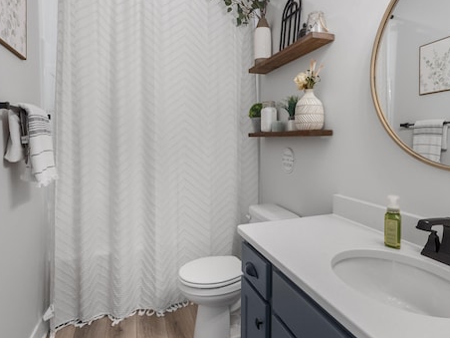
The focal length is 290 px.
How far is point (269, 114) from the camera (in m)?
1.850
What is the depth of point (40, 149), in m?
1.239
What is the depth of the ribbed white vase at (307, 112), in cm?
147.0
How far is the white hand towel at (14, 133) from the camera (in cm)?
120.6
